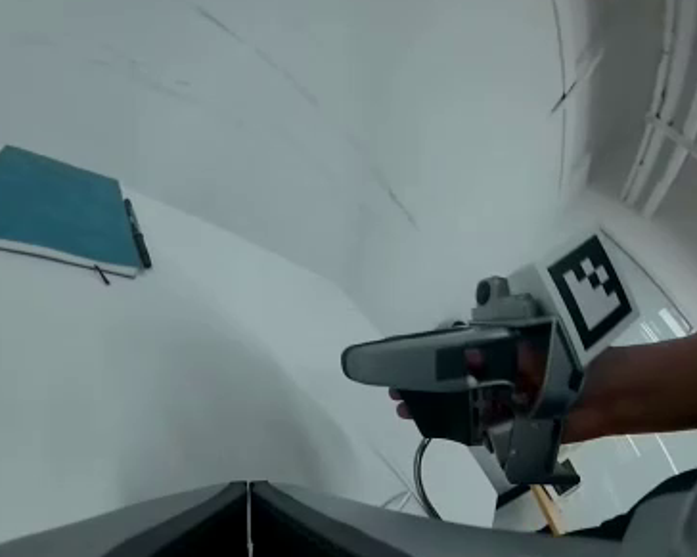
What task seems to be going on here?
Someone seems to be using hand-held grippers to handle items on a white table, perhaps the notebook and pen.
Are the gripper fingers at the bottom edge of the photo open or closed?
They look closed.
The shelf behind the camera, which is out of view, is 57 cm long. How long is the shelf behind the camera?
The shelf behind the camera is 57 cm long.
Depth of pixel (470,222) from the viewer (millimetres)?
1473 mm.
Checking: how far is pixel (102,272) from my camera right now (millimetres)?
168 mm.
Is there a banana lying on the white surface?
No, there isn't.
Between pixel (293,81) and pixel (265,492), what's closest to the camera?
Pixel (265,492).
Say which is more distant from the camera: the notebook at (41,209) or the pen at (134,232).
The pen.
